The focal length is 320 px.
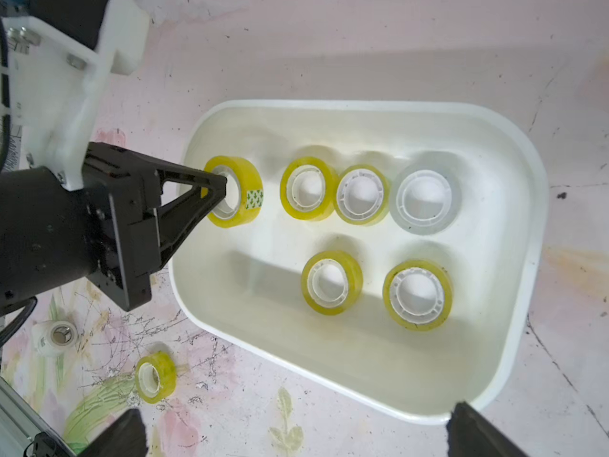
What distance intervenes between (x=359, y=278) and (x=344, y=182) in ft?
0.23

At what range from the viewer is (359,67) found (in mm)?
266

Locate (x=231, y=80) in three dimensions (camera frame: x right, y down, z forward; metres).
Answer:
(-0.074, -0.137, 0.324)

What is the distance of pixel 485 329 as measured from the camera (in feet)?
0.71

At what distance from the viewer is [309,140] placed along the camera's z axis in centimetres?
27.4

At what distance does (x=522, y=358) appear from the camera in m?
0.21

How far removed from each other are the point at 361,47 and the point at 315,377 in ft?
0.77

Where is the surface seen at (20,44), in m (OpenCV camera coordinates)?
(-0.120, -0.072, 0.133)

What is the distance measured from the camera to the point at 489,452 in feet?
0.25

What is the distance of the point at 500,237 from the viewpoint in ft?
0.71

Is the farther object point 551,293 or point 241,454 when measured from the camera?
point 241,454

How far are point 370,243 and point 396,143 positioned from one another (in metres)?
0.07

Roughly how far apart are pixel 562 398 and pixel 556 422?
15 mm

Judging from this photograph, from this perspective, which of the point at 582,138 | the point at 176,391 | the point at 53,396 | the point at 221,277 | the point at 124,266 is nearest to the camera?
the point at 124,266

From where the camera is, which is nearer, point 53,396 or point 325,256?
point 325,256

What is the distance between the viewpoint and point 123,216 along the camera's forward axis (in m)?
0.14

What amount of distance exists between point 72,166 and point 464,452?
0.18 meters

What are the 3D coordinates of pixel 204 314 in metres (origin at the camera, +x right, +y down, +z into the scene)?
(-0.082, 0.065, 0.256)

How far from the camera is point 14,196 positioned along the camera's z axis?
0.452ft

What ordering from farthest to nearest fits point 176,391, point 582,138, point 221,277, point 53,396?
point 53,396 → point 176,391 → point 221,277 → point 582,138

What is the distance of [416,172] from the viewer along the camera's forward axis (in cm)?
22.4

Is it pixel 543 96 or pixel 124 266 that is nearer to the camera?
pixel 124 266

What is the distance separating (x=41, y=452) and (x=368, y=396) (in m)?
0.55
